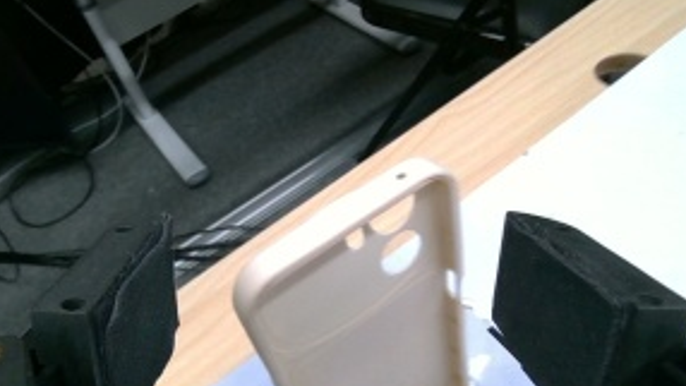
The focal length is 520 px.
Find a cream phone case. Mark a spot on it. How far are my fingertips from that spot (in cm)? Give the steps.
Where the fingertips would meet: at (350, 259), depth ≈ 11.2 cm
Cream phone case: at (348, 291), depth ≈ 18.6 cm
Ahead = object depth - fingertip depth = 18.6 - 11.2 = 7.4 cm
Right of the fingertips ≈ 0.6 cm
Down from the fingertips ≈ 1.3 cm
Total distance = sqrt(ahead^2 + right^2 + down^2) = sqrt(7.4^2 + 0.6^2 + 1.3^2) = 7.5 cm
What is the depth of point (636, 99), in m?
0.384
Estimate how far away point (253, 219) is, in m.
1.271
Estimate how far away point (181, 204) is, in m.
1.353
